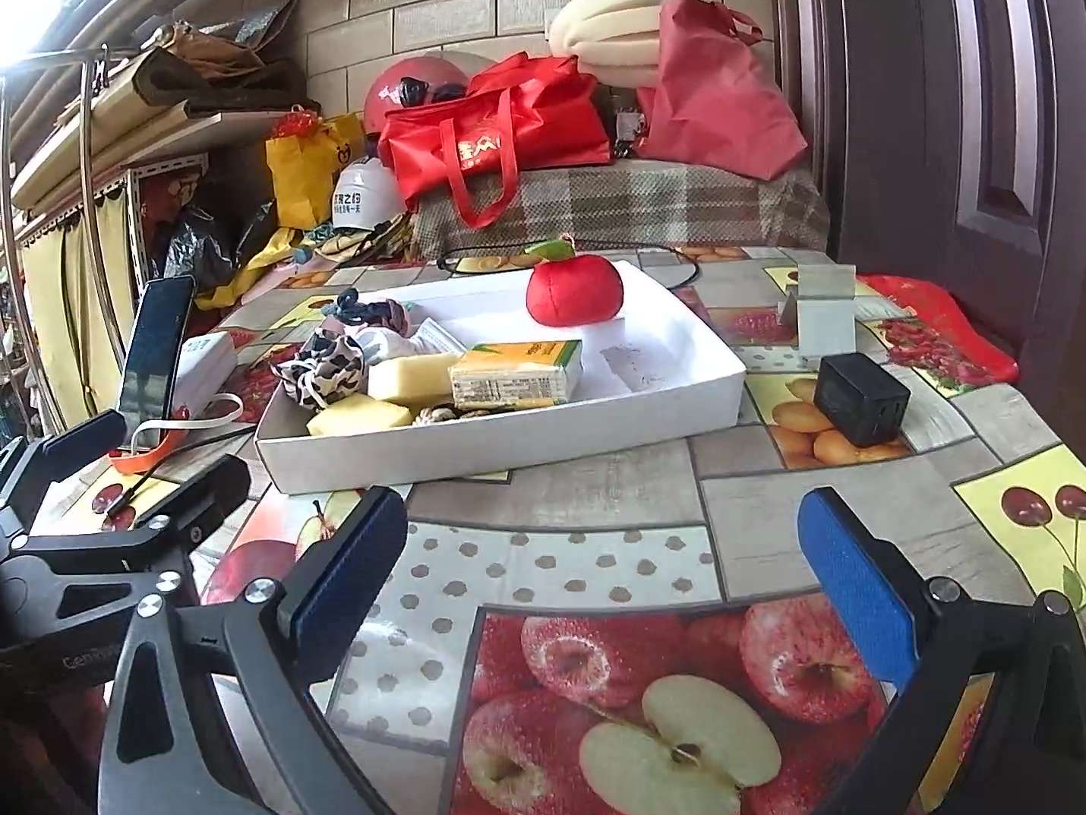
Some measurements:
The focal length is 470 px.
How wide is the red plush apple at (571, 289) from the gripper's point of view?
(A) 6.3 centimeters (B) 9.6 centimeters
(A)
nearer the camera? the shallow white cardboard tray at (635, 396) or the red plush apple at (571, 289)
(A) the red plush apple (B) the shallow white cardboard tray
(B)
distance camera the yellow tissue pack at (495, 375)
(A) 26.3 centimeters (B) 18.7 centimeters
(A)
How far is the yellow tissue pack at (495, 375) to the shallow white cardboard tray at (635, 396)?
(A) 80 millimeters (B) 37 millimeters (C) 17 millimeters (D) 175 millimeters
(A)
